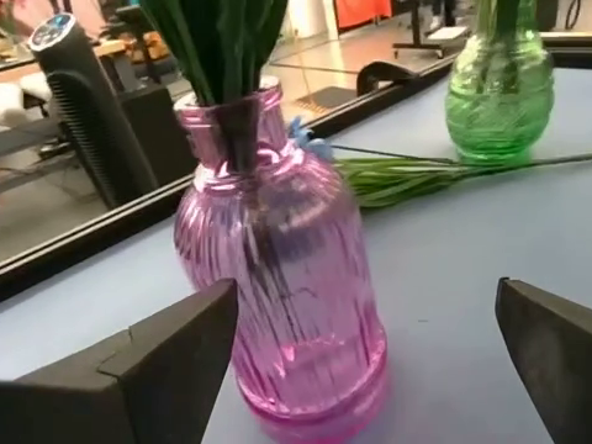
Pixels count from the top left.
**Not the pixel distance, the real one: how far is point 590,152 from point 222,79?
[A] 29.3 centimetres
[B] 14.8 centimetres
[C] 58.1 centimetres**
[A]

**Determine the distance from point 308,338 to point 42,200.
[A] 1574.8 centimetres
[B] 718.1 centimetres
[C] 327.4 centimetres**
[C]

**Verify: point 403,299 has smaller depth from the camera than point 308,338.
[A] No
[B] Yes**
[A]

**For this image, is point 281,241 less than 20 centimetres away from the camera?
[A] Yes
[B] No**
[A]

